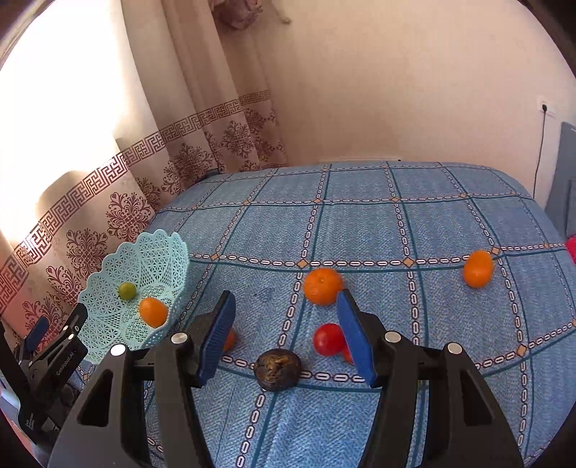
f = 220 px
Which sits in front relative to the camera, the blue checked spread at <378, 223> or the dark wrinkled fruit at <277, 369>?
the dark wrinkled fruit
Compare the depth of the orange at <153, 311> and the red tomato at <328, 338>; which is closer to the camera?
the red tomato
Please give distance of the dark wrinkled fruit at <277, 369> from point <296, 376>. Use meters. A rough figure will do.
approx. 0.02 meters
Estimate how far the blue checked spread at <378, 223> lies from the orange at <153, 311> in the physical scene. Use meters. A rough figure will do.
approx. 0.31 meters
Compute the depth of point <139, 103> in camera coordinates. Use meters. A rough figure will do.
approx. 0.38 meters
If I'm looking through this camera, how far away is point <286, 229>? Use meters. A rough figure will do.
approx. 0.32 meters
